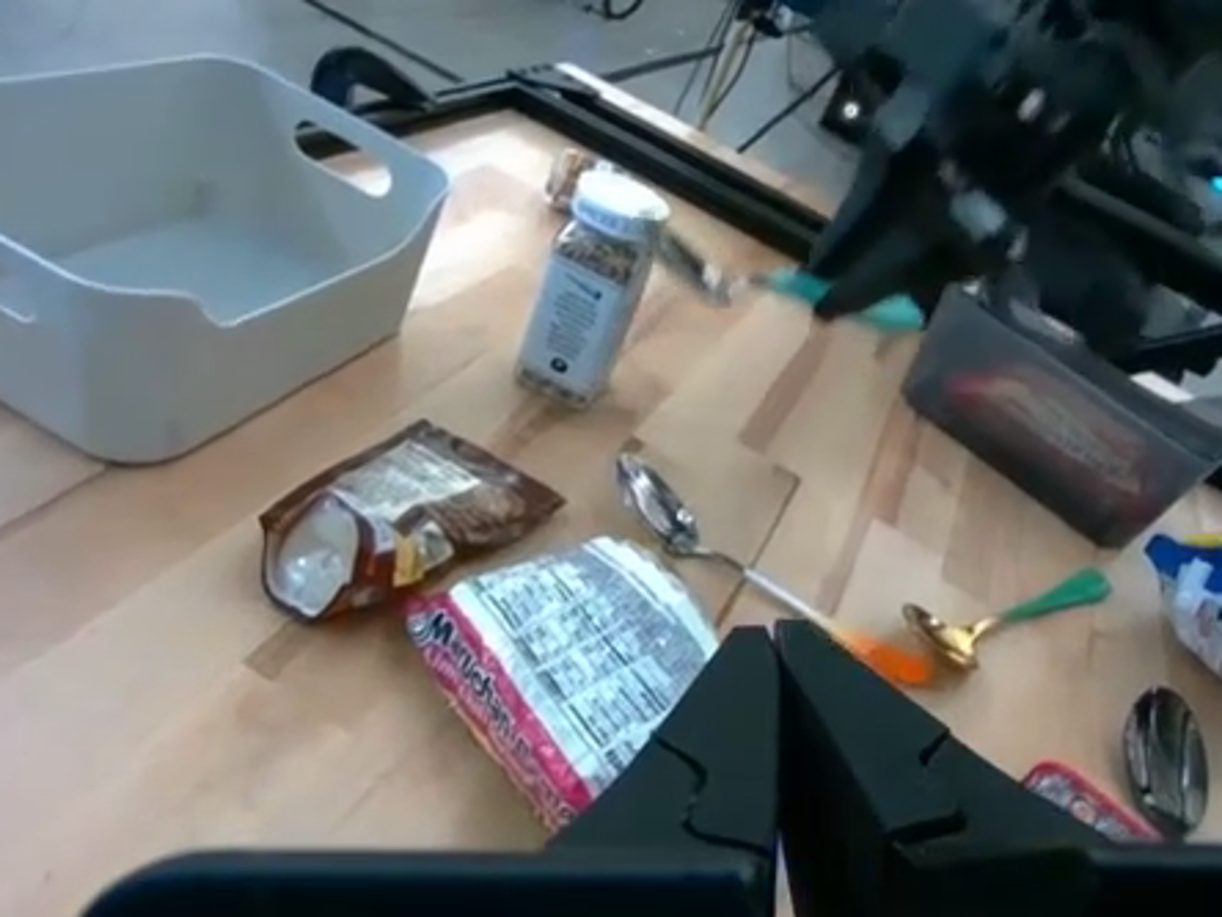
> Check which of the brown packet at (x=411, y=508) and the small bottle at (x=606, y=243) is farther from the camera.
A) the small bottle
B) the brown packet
A
